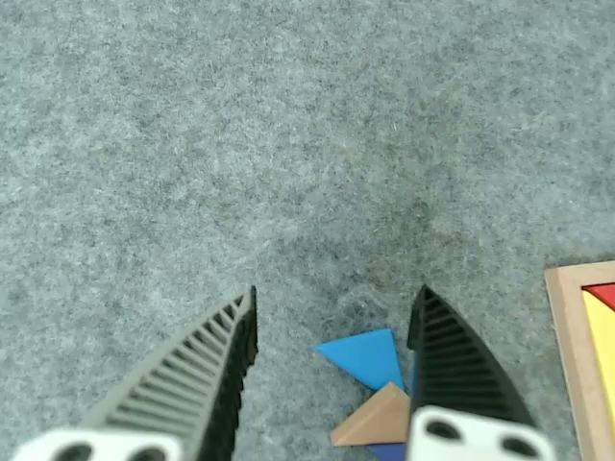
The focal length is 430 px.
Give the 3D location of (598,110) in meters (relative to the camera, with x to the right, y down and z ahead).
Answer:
(0.146, -0.060, 0.216)

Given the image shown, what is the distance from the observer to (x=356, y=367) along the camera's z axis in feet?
0.592

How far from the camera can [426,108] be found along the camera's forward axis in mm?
210

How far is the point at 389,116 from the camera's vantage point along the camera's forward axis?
0.684 feet

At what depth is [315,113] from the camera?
0.676 feet

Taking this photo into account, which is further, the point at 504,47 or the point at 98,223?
the point at 504,47

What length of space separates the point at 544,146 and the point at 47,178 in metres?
0.231

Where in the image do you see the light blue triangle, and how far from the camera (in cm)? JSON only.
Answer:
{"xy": [365, 356], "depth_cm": 18.1}

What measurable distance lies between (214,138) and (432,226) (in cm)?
10.8

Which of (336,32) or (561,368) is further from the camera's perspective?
(336,32)

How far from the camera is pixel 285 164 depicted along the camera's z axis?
0.658 feet

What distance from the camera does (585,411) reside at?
18.5 cm

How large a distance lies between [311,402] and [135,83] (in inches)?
6.48

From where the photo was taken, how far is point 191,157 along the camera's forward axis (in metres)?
0.198

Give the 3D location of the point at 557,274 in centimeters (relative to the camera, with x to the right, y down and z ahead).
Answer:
(11.2, 1.9, 19.2)

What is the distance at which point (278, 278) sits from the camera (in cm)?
19.0
